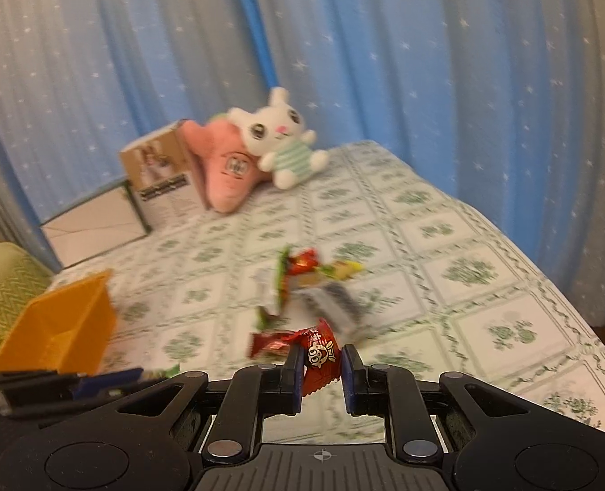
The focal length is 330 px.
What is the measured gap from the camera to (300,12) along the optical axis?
618 millimetres

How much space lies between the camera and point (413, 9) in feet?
2.017

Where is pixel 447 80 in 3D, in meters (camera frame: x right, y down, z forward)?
(0.346, -0.414, 0.693)

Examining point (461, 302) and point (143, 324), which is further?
point (143, 324)

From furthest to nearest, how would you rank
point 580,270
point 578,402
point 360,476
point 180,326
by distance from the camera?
point 580,270
point 180,326
point 578,402
point 360,476

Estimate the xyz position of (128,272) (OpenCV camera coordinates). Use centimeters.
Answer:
(-30.3, 4.2, 52.7)

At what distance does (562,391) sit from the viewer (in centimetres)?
16.4

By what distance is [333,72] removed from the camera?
0.694 metres

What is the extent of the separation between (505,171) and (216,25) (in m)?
0.797

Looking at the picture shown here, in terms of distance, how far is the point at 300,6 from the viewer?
2.005ft

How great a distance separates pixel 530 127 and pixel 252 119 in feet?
2.309

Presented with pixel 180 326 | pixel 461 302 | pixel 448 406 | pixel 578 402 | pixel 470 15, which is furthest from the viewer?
pixel 470 15

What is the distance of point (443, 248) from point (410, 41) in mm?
597

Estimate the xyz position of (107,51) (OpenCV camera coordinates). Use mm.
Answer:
(-596, -601, 766)

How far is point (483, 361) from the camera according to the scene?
0.213 metres

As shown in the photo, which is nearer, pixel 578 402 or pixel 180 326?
pixel 578 402

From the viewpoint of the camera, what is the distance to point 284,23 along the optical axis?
0.637 meters

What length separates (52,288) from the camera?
0.598 meters

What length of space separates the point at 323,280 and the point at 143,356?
22.0cm

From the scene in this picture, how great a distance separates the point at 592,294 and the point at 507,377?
1.075 m

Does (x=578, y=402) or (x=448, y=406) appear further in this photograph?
(x=578, y=402)

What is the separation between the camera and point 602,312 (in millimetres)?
819

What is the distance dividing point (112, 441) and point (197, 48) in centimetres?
90.4
